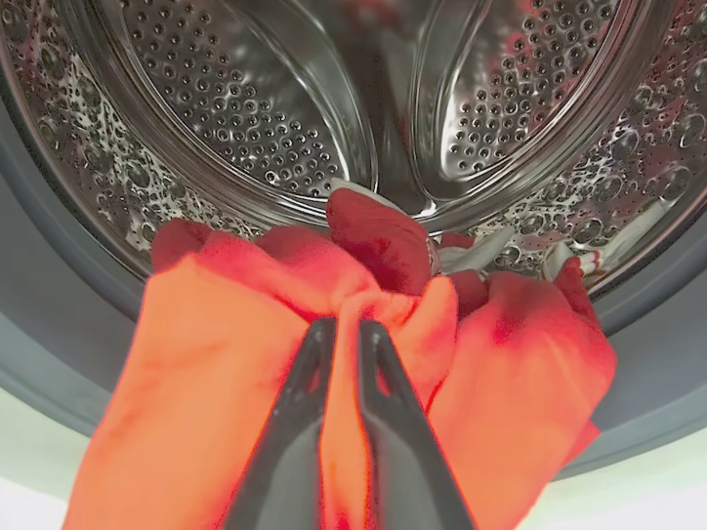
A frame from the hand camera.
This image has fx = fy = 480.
Operator: Report the depth value at point column 58, row 433. Report lengths in centimetres. Answer in JSON.
Robot: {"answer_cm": 16.7}
Operator: What distance separates point column 624, row 339 from point column 58, row 433 (centimetres)? Answer in JSON.
Robot: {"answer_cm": 21.9}
Operator: In terms of distance from the camera, by what margin does point column 261, row 119 exceed point column 6, row 431 (centimetres)? Answer in JSON.
Robot: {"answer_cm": 28.4}
Operator: Depth estimate for point column 477, row 151, please. Report lengths in centimetres. Answer in JSON.
Robot: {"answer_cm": 44.7}
